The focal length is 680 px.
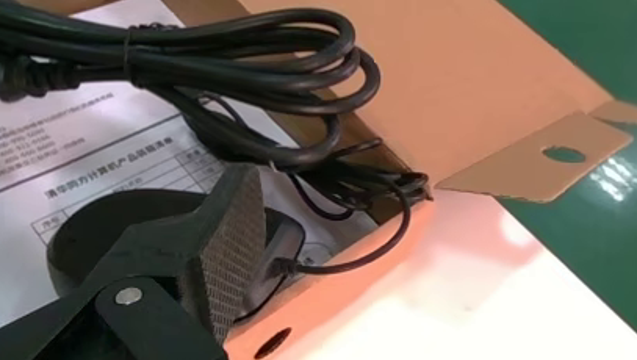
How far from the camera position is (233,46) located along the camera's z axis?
0.271m

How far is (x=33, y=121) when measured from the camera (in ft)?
1.162

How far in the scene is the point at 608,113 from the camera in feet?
1.344

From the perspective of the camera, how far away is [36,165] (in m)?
0.339

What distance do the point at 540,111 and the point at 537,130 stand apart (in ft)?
0.072

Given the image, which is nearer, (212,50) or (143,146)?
(212,50)

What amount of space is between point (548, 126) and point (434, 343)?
0.505 ft

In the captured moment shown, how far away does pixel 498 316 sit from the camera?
32.9 cm

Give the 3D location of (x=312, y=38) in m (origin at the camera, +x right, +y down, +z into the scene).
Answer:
(-0.001, -0.054, 0.261)

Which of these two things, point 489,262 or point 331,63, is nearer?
point 331,63

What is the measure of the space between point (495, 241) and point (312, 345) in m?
0.116

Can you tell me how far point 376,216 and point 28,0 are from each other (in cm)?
21.5

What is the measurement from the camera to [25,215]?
322 millimetres

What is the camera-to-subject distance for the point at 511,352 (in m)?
0.318

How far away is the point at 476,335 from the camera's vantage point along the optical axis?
1.051 feet

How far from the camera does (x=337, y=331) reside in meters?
0.311

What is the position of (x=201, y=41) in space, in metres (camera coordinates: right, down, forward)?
(-0.043, -0.053, 0.268)

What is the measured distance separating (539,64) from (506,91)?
5.9 cm

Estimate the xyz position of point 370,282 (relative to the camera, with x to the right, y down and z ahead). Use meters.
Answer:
(0.025, 0.047, 0.321)

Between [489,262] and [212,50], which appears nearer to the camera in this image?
[212,50]

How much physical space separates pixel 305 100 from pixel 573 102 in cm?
23.3
